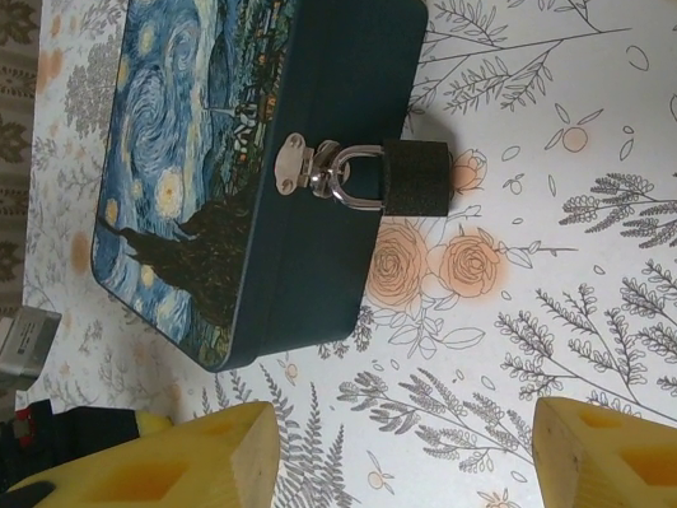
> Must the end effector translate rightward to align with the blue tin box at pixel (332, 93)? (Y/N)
N
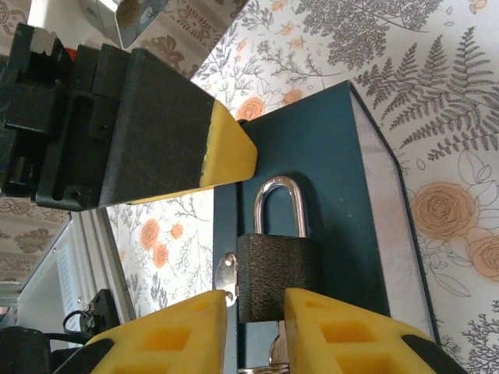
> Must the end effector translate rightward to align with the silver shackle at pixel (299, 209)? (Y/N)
Y
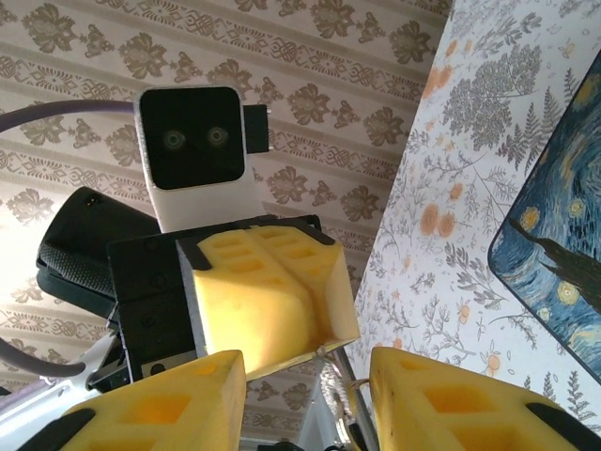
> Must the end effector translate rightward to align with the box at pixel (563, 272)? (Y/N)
Y
